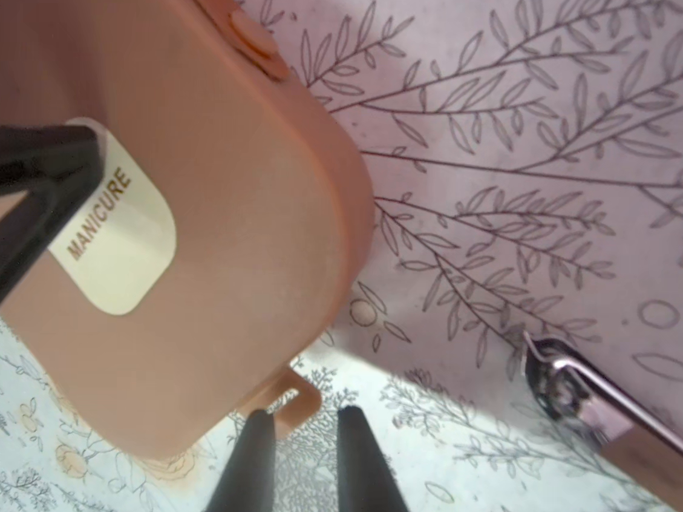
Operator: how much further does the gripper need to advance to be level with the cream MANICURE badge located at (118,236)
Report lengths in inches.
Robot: 0.9 in
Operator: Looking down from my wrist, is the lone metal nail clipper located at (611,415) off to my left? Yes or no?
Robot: No
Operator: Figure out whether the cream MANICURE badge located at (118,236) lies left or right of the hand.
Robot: Left
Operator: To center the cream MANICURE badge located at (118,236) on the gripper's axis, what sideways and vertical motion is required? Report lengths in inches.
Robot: 1.8 in left, 1.5 in up
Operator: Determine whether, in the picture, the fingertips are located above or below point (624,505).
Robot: Above
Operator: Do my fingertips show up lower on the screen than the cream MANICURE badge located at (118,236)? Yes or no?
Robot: Yes
